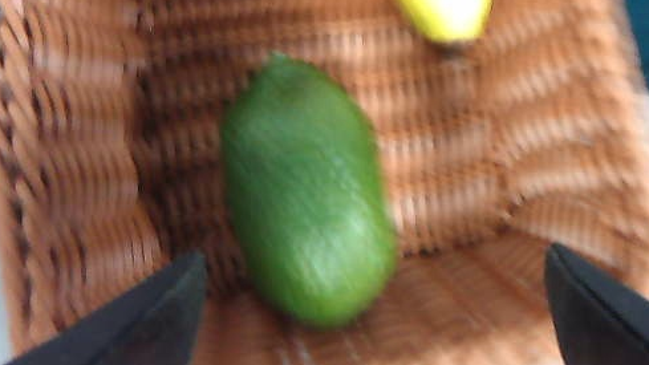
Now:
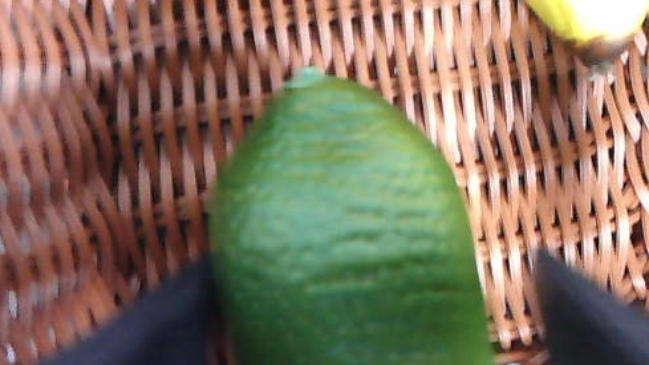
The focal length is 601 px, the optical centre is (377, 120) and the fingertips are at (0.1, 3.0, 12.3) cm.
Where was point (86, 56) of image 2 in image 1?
[137, 58]
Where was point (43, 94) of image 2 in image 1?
[111, 78]
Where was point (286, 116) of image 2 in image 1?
[268, 78]
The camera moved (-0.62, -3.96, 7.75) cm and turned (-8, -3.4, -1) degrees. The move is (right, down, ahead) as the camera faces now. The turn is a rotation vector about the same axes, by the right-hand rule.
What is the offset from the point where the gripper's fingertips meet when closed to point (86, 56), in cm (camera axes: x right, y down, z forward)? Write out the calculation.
Same point in image 1: (137, 58)
Lens distortion: small
Without the rotation = (137, 58) rotated by (8, 3.4, 1) degrees = (174, -30)
Disparity in x = 174 - 86 = 88 px
Pixels from centre = 174 - 377 = -203 px
Depth = (focal length * move right - pixels from centre * move ahead) / disparity = (601 * (-0.62) - (-203) * 7.75) / 88 = (-372.62 - (-1573.25)) / 88 = 1200.63 / 88 = 13.6 cm
Right of the camera = (x - centre x) * depth / focal length = (86 - 377) * 13.6 / 601 = -6.6 cm
Down from the camera = (y - centre y) * depth / focal length = (56 - 120) * 13.6 / 601 = -1.4 cm
From the fingertips = (right, down, depth) - fingertips = (-6.6, -1.4, 13.6) - (0.1, 3.0, 12.3) = (-6.7, -4.4, 1.3) cm
Would closing now pinch that exact spot? no
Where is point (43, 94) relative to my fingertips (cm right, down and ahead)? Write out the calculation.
Same point in image 1: (111, 78)
Lens distortion: small
Without the rotation = (111, 78) rotated by (8, 3.4, 1) degrees = (149, -10)
Disparity in x = 149 - 43 = 106 px
Pixels from centre = 149 - 377 = -228 px
Depth = (focal length * move right - pixels from centre * move ahead) / disparity = (601 * (-0.62) - (-228) * 7.75) / 106 = (-372.62 - (-1767)) / 106 = 1394.38 / 106 = 13.2 cm
Right of the camera = (x - centre x) * depth / focal length = (43 - 377) * 13.2 / 601 = -7.3 cm
Down from the camera = (y - centre y) * depth / focal length = (94 - 120) * 13.2 / 601 = -0.6 cm
From the fingertips = (right, down, depth) - fingertips = (-7.3, -0.6, 13.2) - (0.1, 3.0, 12.3) = (-7.4, -3.6, 0.9) cm
Would closing now pinch that exact spot? no
